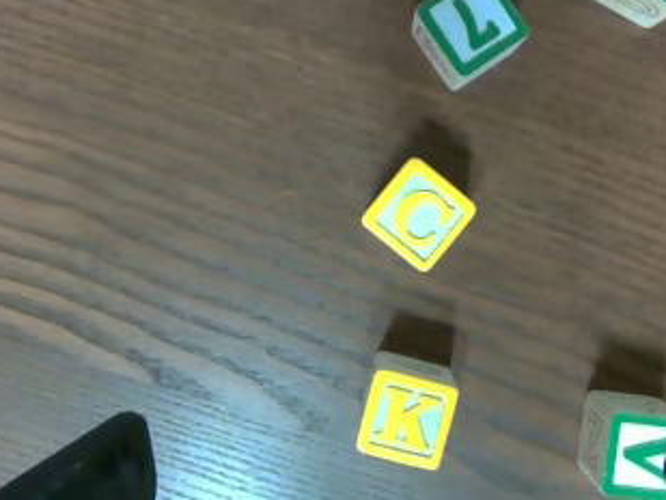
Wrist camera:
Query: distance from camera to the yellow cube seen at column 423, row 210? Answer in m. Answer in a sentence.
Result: Looking through the camera, the yellow cube seen at column 423, row 210 is about 0.244 meters away.
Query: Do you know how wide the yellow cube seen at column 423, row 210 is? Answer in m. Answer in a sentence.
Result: The real width of the yellow cube seen at column 423, row 210 is roughly 0.028 meters.
